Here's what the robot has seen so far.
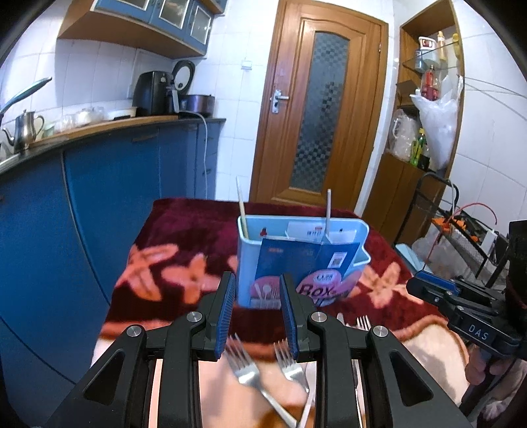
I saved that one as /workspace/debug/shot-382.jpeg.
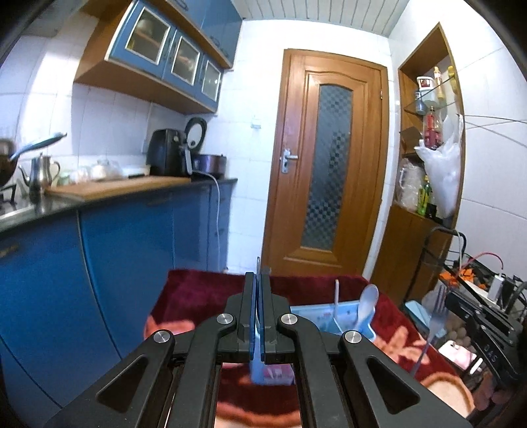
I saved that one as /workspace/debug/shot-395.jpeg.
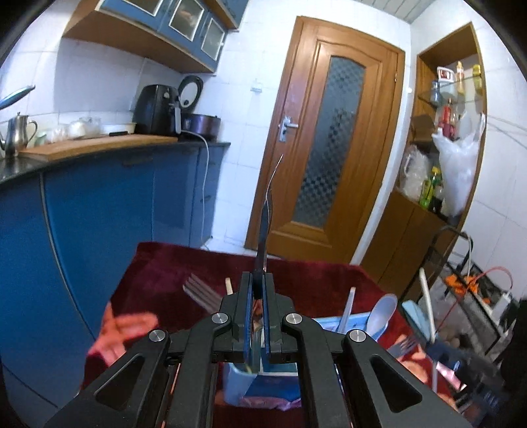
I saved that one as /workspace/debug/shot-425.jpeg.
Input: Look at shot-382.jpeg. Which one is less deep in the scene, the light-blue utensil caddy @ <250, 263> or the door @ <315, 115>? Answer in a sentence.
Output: Of the door @ <315, 115> and the light-blue utensil caddy @ <250, 263>, the one nearer the lens is the light-blue utensil caddy.
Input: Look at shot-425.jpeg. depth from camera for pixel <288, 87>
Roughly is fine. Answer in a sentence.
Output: The camera depth at pixel <288, 87> is 44 inches.
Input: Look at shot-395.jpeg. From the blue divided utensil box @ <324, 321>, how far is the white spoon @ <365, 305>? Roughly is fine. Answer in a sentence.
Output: The segment joining the blue divided utensil box @ <324, 321> and the white spoon @ <365, 305> has a length of 3 inches.
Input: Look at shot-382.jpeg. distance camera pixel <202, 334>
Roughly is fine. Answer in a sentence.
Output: From where the picture was taken, pixel <202, 334> is about 3 inches away.
